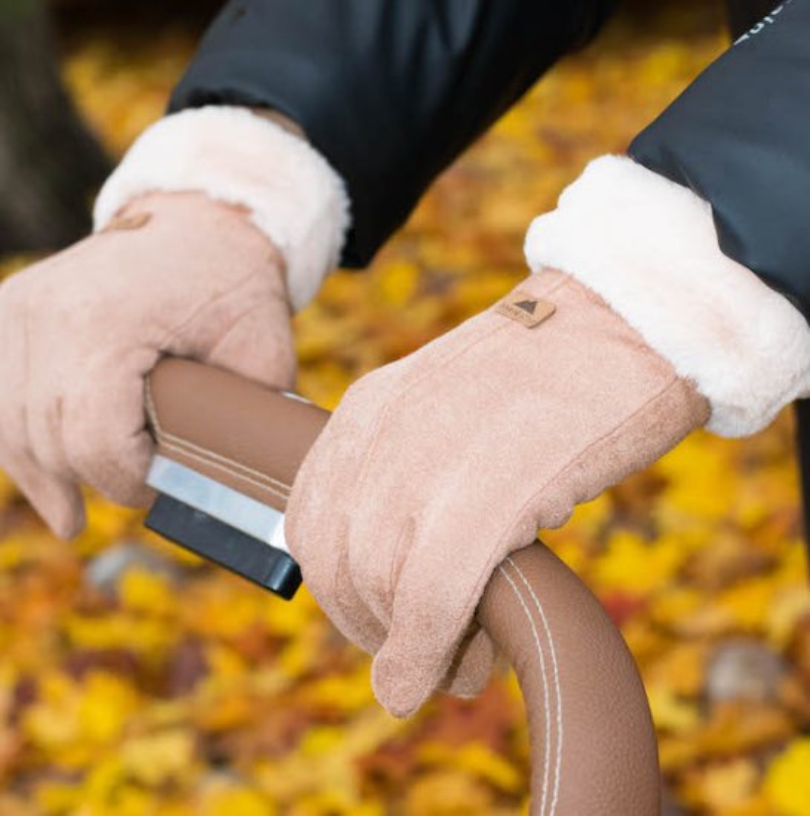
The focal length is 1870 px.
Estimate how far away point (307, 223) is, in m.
0.82
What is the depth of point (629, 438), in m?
0.65
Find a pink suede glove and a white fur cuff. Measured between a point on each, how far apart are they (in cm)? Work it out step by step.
Pink suede glove: at (473, 471), depth ≈ 62.6 cm
White fur cuff: at (242, 180), depth ≈ 80.8 cm
Difference in the image plane ≈ 15.2 cm
Depth difference = 80.8 - 62.6 = 18.2 cm
Straight-line distance = sqrt(difference in the image plane^2 + depth difference^2) = sqrt(15.2^2 + 18.2^2) = 23.7 cm
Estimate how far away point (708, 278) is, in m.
0.67
